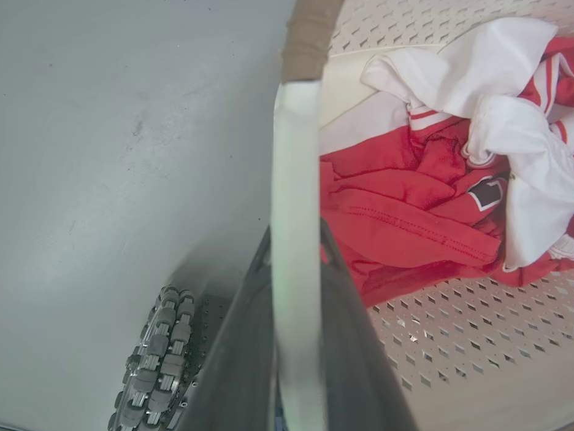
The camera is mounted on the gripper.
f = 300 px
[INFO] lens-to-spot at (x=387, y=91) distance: 22.4 centimeters
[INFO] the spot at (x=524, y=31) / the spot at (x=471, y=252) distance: 15.7 centimeters
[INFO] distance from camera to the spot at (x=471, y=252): 21.2 centimeters
